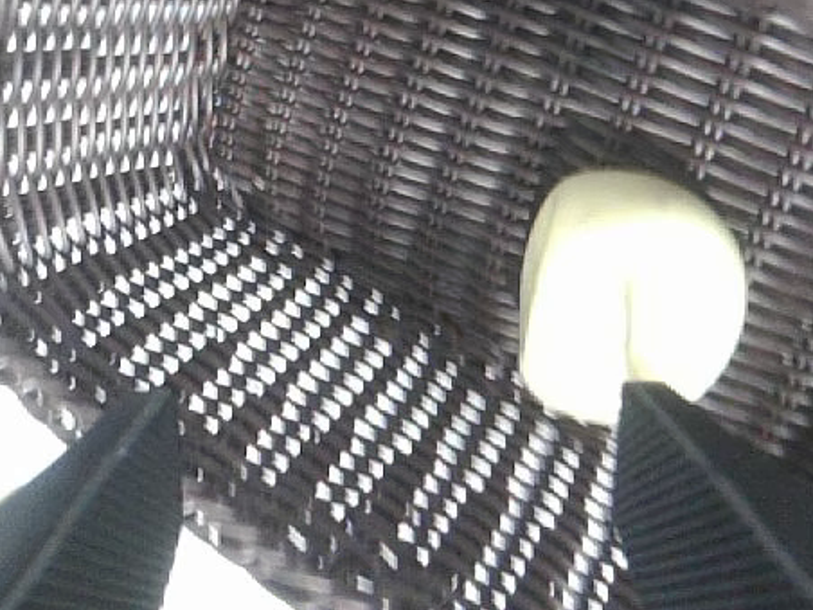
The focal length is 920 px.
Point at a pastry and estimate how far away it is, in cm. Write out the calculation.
Pixel: (635, 292)
Opposite edges: (520, 296), (744, 301)
Size in the image = √((744 − 520)² + (301 − 296)²) = 224 px
Actual size ≈ 5.5 cm
Distance from the camera = focal length × actual size / size in the image = 920 × 5.5 / 224 = 22.6 cm
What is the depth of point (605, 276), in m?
0.235
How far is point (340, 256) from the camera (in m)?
0.270
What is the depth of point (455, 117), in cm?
24.6
